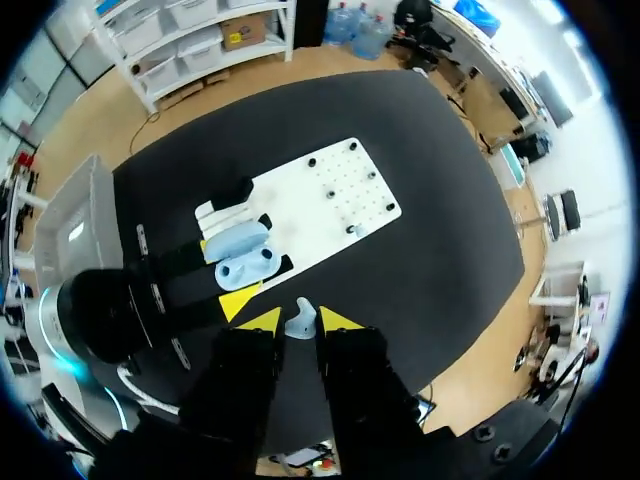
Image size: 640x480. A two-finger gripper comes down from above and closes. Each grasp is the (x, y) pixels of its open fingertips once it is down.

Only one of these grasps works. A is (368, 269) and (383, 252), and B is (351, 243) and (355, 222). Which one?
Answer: B

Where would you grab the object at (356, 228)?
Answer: [[345, 240], [360, 223]]

